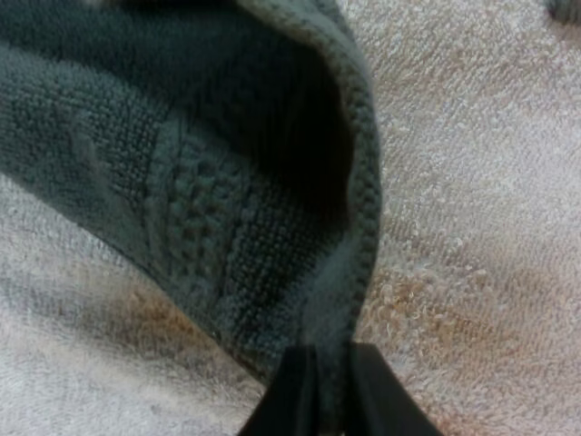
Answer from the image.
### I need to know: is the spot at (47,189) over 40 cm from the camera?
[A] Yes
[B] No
[B] No

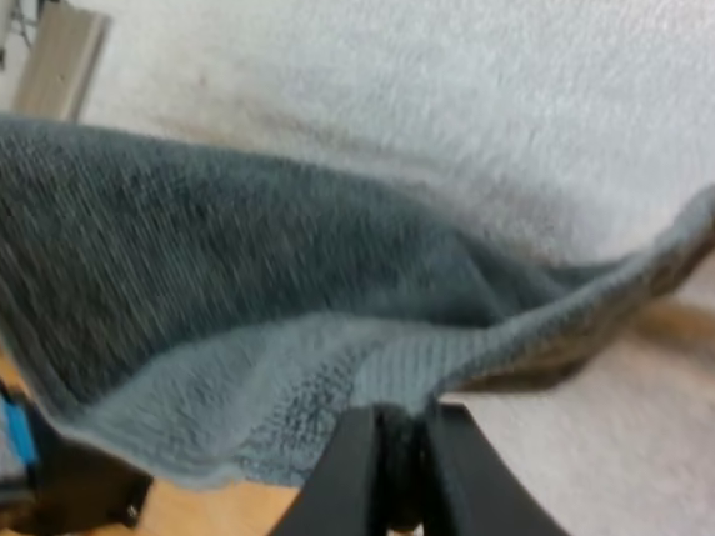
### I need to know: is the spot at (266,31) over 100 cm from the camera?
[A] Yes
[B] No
[B] No

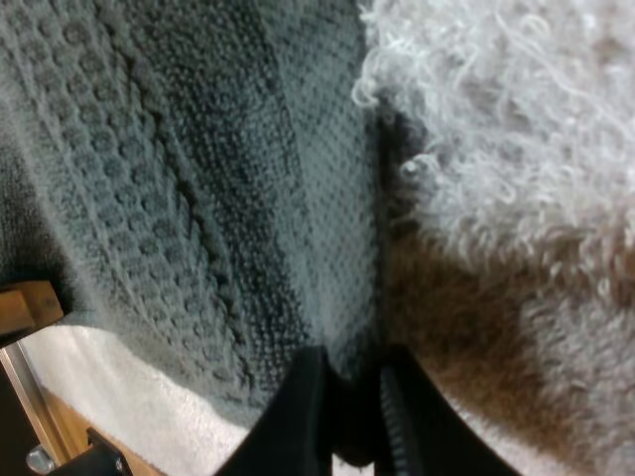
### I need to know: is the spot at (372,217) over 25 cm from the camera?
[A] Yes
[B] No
[B] No

